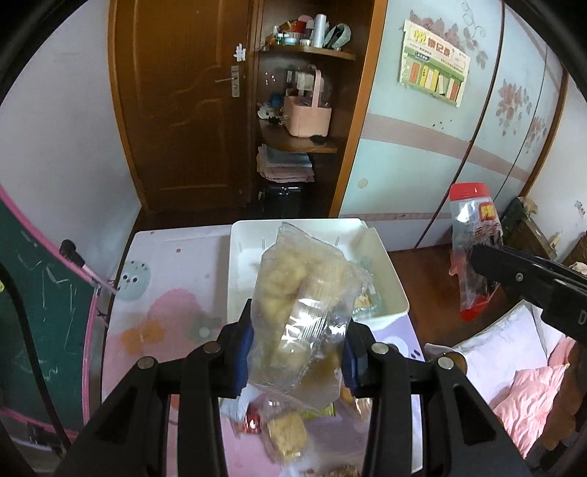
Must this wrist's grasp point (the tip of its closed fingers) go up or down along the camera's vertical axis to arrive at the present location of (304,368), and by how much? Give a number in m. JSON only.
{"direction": "down", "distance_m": 0.018}

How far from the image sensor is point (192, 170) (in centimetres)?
135.6

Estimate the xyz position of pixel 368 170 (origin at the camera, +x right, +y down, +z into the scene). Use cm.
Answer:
(34.3, -35.1, 93.4)

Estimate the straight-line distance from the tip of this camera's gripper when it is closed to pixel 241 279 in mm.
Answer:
357

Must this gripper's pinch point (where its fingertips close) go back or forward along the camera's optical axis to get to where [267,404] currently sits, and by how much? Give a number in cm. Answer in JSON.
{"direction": "forward", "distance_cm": 18.2}

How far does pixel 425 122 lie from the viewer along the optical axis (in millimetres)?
756

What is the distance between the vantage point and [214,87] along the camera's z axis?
96.7 centimetres

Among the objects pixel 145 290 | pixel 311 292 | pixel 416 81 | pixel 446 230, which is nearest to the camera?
pixel 311 292

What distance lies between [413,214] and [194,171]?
1.445 m

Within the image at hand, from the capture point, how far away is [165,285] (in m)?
0.441

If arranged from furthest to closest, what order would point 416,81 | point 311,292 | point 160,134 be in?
point 160,134
point 416,81
point 311,292

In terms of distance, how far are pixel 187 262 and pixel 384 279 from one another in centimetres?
44.0

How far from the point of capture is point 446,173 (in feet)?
3.300

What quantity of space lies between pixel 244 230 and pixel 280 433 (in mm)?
398

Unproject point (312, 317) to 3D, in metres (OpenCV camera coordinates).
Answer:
(0.009, 0.029, 0.092)

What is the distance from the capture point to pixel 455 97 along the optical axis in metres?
0.644

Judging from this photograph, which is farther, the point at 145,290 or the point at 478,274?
the point at 145,290

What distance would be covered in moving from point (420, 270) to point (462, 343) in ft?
2.946

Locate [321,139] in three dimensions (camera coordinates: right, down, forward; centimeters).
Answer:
(13.1, -48.3, 91.1)

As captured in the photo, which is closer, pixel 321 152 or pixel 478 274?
pixel 478 274

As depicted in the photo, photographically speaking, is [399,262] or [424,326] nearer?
[424,326]

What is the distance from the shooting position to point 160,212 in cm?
152.2

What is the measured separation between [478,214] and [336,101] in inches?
35.73

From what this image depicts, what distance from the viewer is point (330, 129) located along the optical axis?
2.955ft

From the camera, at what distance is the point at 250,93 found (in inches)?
41.33

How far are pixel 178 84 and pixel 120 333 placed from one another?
1267 mm

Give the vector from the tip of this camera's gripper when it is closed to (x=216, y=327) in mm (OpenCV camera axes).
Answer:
(-144, 116, 267)
